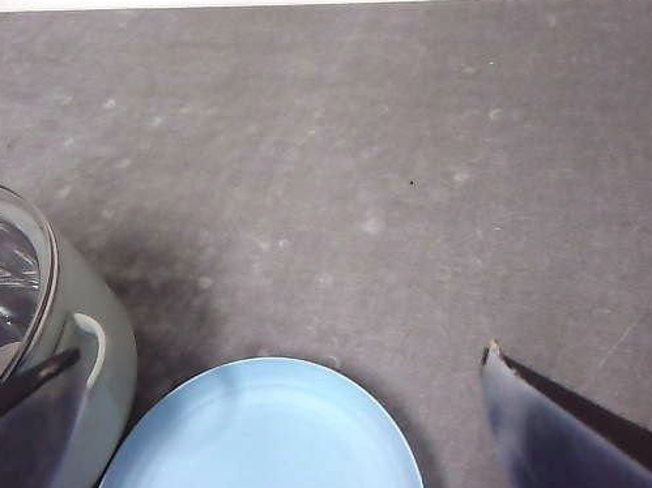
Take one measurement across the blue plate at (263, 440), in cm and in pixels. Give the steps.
Real span ≈ 18.9 cm
Edges: (113, 461), (414, 461)
Span in the image = 414 - 113 = 301 px
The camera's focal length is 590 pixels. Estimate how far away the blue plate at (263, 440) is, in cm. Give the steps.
Distance = focal length × real span / span in the image = 590 × 18.9 / 301 = 37.0 cm
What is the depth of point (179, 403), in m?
0.400
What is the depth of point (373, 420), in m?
0.369
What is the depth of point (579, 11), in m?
0.601
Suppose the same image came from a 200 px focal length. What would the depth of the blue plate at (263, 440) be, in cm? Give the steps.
Distance = focal length × real span / span in the image = 200 × 18.9 / 301 = 12.6 cm
